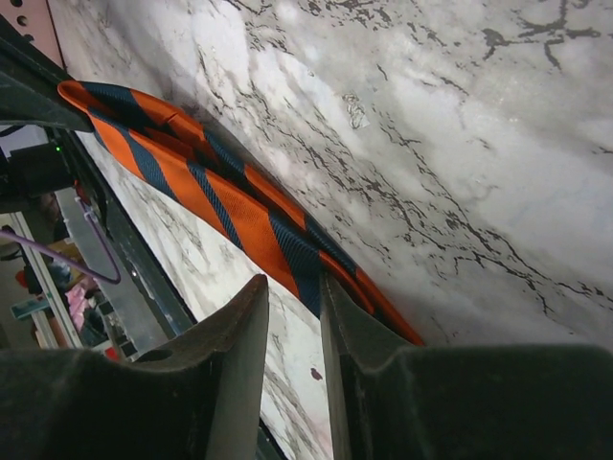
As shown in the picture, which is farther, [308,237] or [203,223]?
[203,223]

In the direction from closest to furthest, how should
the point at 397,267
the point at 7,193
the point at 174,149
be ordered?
the point at 397,267
the point at 174,149
the point at 7,193

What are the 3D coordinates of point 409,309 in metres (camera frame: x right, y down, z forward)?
(0.034, 0.026, 0.126)

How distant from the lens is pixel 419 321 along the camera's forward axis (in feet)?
0.410

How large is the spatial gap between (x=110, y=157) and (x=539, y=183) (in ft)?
1.234

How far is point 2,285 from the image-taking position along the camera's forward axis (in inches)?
85.82

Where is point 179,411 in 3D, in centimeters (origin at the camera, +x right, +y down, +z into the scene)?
(-1.8, 2.5, 5.2)

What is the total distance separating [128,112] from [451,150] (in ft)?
0.521

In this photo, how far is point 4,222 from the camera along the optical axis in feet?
7.334

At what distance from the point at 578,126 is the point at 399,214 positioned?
2.00 inches

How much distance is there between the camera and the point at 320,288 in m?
0.137

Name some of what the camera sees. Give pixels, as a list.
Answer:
- tie (235, 205)

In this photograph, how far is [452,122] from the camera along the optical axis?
3.55 inches

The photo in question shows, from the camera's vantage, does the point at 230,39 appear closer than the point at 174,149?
Yes

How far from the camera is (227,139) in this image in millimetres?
176

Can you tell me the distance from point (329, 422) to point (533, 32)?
0.668 ft

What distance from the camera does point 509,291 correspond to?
0.096m

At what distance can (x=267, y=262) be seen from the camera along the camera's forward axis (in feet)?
0.519
